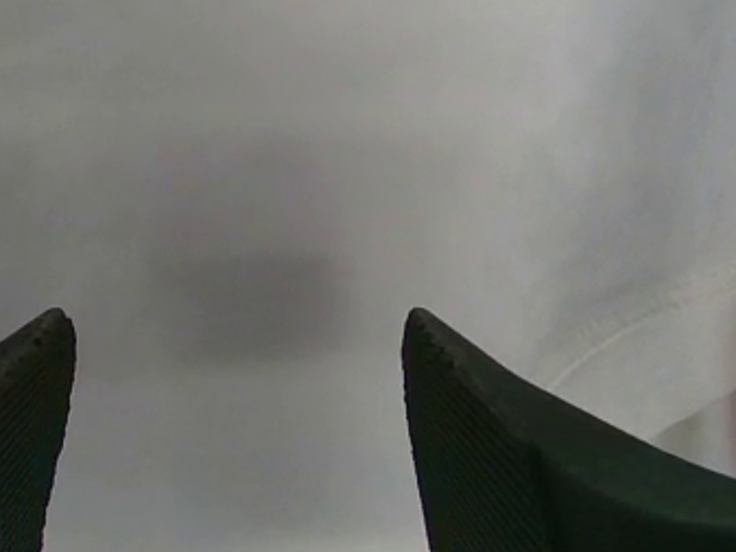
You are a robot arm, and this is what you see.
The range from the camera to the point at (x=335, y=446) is 0.194m.
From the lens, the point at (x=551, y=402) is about 0.107m away.
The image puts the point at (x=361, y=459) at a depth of 0.197m.
